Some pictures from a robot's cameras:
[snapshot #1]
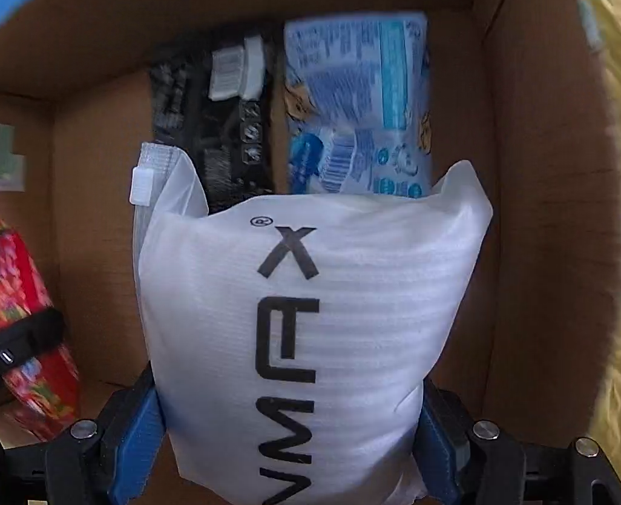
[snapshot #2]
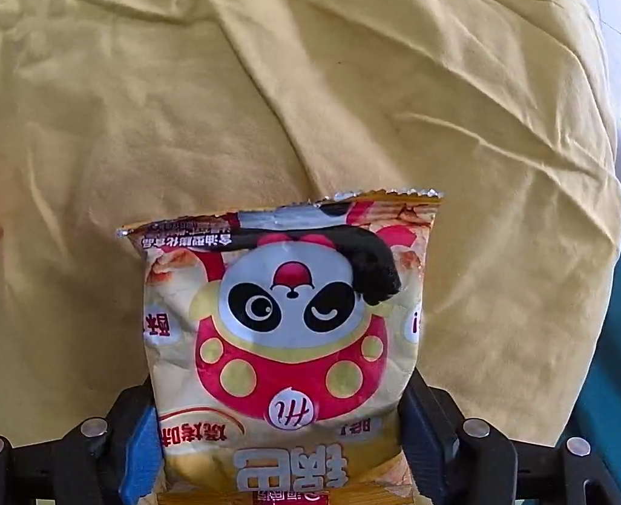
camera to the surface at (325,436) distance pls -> 9.3 cm.
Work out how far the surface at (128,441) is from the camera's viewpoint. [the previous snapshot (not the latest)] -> 6.8 cm.
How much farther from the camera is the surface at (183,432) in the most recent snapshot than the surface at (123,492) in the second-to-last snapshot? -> 2.9 cm.
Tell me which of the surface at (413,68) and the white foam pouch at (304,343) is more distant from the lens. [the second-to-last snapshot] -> The surface at (413,68).
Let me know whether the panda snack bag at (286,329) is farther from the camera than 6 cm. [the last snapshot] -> Yes.
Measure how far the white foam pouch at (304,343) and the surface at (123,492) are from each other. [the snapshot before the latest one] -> 5.2 cm.
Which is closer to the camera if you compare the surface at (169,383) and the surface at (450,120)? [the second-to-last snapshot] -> The surface at (169,383).
